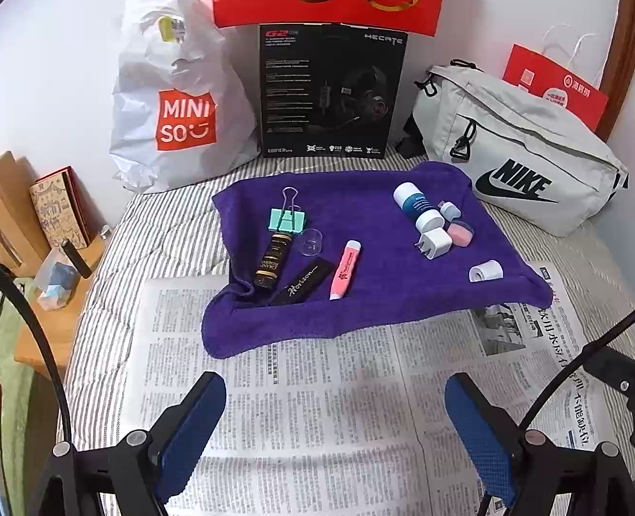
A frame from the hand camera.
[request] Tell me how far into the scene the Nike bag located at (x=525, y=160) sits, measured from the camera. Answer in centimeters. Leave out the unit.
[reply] 35.7
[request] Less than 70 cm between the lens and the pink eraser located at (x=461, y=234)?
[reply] Yes
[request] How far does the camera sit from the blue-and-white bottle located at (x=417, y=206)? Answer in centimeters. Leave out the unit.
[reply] 35.7
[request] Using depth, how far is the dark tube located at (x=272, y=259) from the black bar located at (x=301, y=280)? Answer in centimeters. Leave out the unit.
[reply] 4.4
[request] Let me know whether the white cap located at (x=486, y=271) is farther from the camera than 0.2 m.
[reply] Yes
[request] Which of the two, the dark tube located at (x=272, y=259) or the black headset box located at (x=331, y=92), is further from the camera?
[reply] black headset box
